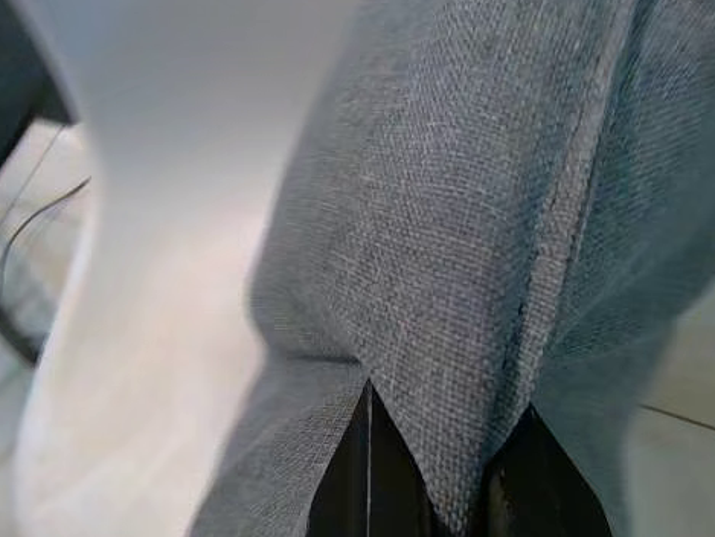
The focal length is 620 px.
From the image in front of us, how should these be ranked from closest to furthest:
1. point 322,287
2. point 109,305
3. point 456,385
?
point 456,385
point 322,287
point 109,305

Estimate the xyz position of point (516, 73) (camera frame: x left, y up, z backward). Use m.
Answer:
(-0.023, 0.028, -0.088)

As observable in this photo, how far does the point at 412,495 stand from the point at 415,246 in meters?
0.032

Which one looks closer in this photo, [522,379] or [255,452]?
[522,379]

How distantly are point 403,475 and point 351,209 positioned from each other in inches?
1.75

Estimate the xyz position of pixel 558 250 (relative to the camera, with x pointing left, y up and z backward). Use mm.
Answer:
(-26, 2, -77)

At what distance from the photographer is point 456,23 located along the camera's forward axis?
99 mm

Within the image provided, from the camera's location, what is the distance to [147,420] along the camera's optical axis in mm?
510

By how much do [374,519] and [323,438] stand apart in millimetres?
45

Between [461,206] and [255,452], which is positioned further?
[255,452]

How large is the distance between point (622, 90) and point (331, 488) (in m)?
0.067

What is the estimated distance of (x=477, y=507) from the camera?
71 mm

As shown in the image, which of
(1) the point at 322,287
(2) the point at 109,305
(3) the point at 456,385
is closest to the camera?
(3) the point at 456,385

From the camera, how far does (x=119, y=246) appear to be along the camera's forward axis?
1.806 feet

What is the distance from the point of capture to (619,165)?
0.282ft

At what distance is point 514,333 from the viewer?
75mm

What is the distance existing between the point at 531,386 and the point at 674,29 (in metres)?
0.058

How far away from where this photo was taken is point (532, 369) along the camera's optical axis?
2.90 inches

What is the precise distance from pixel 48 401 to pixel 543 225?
554 millimetres

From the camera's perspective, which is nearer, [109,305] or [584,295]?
[584,295]

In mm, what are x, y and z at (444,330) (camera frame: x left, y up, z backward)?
(-11, -8, -76)

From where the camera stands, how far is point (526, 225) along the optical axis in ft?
0.259

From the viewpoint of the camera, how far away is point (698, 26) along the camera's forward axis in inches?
3.55
